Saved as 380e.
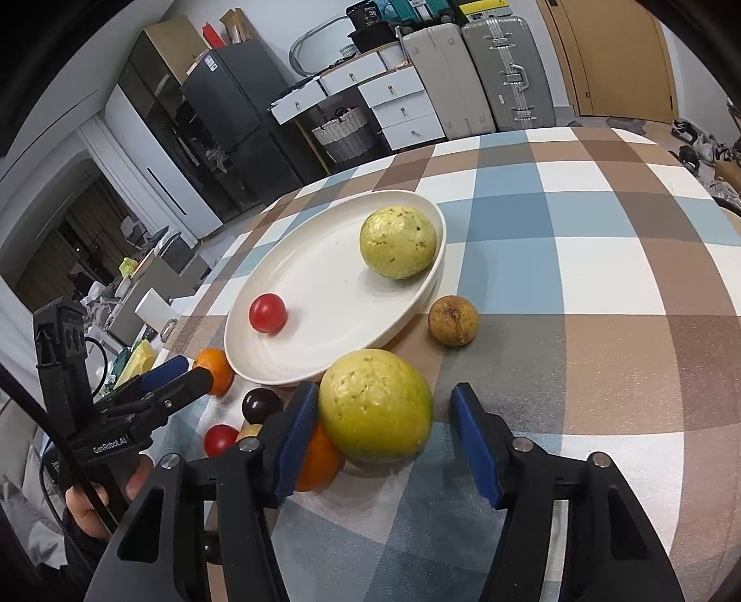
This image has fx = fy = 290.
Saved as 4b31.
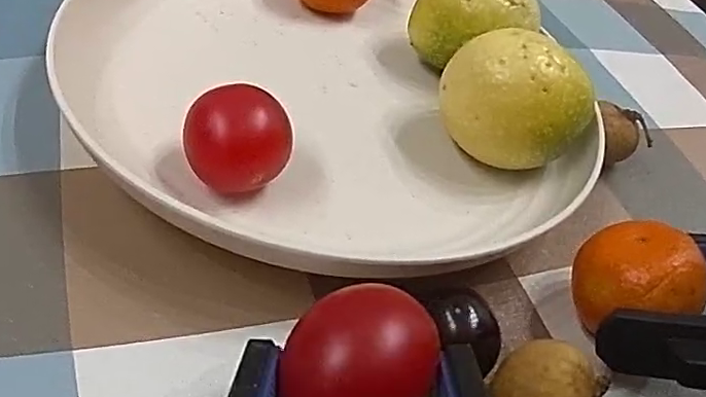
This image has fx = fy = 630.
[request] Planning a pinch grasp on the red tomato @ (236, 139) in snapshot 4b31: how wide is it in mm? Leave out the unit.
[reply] 31
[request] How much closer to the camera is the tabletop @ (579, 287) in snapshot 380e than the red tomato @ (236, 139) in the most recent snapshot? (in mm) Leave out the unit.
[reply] 45
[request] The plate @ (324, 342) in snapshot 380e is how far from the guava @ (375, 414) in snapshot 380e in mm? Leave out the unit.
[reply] 91
